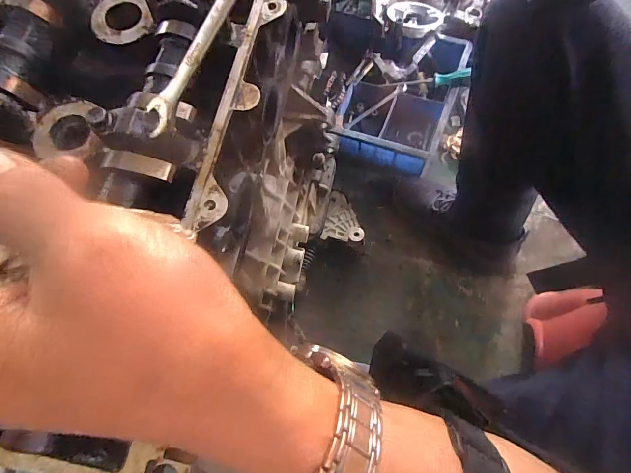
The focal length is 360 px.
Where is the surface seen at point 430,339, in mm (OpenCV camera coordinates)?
(211, 189, 666)

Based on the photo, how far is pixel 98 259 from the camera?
0.286 ft

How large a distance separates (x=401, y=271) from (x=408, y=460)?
60.4 cm

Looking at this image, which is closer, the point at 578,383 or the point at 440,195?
the point at 578,383

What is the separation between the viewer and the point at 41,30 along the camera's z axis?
8.55 inches

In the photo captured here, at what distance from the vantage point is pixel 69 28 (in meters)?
0.230

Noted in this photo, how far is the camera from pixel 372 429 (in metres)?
0.121

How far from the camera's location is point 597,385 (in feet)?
0.952

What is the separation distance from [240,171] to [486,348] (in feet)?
1.939

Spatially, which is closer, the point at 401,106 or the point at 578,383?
the point at 578,383

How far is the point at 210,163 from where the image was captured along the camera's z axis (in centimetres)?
20.4

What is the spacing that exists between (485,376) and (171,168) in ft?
2.114

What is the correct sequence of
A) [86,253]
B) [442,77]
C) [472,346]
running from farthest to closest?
[442,77]
[472,346]
[86,253]

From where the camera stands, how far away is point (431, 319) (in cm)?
68.0

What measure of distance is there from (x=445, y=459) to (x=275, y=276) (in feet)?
1.175

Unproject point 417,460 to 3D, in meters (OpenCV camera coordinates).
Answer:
(0.036, 0.078, 0.126)

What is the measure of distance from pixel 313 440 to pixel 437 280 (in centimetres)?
63.9

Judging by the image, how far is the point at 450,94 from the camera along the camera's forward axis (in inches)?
29.42

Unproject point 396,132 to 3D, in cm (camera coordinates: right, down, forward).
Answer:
(18.3, -23.6, 82.1)

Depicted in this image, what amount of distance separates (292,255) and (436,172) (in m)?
0.442

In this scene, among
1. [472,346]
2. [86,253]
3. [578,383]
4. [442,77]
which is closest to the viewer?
[86,253]

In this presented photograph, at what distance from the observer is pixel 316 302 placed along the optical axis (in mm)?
683
